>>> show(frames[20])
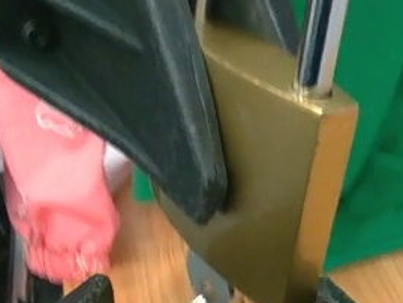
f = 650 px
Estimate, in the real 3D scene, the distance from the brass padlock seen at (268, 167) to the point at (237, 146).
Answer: Approximately 9 millimetres.
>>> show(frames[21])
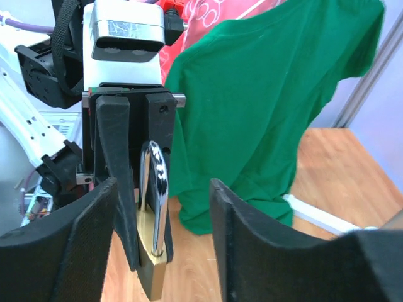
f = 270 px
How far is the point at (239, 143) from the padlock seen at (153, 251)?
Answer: Approximately 338 millimetres.
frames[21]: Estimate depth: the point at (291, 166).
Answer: Approximately 634 millimetres.
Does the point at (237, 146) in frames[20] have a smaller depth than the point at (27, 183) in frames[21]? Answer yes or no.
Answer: Yes.
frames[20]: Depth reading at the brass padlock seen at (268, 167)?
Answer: Approximately 118 millimetres.
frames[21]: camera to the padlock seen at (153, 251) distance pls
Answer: Approximately 170 millimetres.
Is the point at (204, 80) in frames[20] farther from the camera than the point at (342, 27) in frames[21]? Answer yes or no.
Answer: No.
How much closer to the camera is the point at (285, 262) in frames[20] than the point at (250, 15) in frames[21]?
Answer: 292 millimetres.
